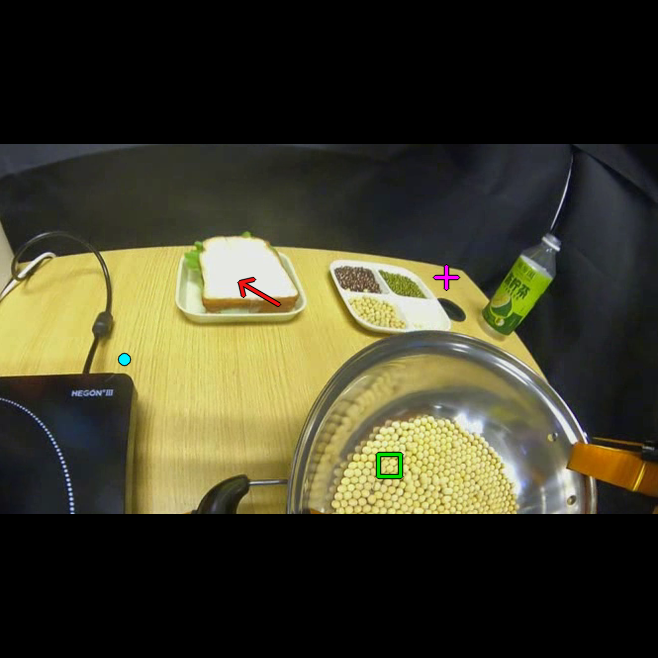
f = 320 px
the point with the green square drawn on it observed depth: 0.215 metres.
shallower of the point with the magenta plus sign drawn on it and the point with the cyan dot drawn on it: The point with the cyan dot drawn on it.
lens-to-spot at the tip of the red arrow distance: 0.349 metres.
